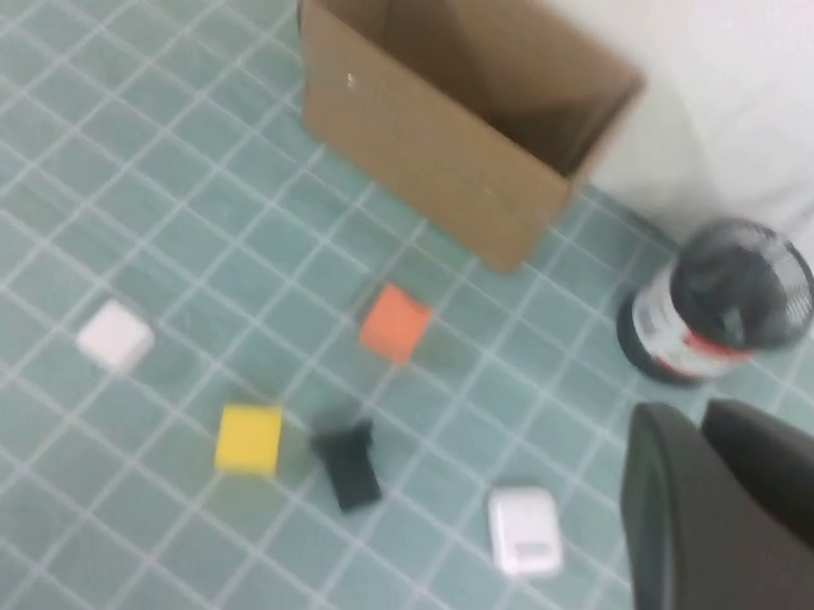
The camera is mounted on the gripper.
The real width of the white block @ (x=115, y=339) is roughly 4.0 cm.
The box sits 54.7 cm from the camera.
